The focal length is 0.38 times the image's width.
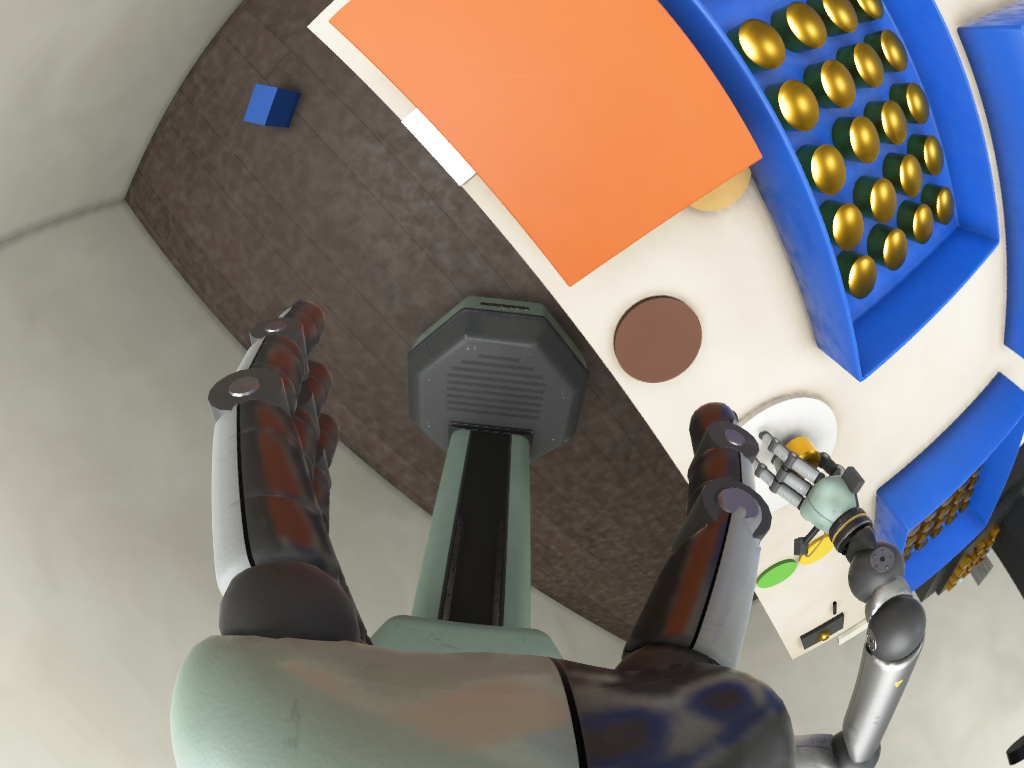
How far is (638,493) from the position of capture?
1625 millimetres

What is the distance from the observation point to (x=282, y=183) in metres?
1.008

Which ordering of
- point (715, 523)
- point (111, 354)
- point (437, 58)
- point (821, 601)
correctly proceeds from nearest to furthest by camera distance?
point (715, 523)
point (437, 58)
point (111, 354)
point (821, 601)

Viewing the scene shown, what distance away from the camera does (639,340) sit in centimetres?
43.7

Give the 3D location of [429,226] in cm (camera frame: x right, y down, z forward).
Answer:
(-24.7, -47.2, 109.6)

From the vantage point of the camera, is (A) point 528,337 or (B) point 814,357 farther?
(A) point 528,337

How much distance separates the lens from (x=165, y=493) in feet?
2.562

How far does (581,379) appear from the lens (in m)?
1.104

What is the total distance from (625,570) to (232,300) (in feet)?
7.485

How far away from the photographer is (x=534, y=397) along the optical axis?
1.085m

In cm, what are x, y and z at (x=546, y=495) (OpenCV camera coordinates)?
(14.8, 47.8, 163.7)

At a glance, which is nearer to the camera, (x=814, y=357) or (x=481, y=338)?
(x=814, y=357)

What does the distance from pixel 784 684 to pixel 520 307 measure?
9.468 ft

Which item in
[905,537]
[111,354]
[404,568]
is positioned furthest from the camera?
[404,568]

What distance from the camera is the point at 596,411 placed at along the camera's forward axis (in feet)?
4.630

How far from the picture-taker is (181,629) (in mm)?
608

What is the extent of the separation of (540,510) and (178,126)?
220.0cm

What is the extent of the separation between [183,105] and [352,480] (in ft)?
5.401

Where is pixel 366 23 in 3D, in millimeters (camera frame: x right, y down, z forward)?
(-108, -269, 191)

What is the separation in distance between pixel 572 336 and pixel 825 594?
1225mm

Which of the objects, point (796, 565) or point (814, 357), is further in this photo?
point (796, 565)

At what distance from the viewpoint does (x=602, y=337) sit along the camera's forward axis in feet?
1.469
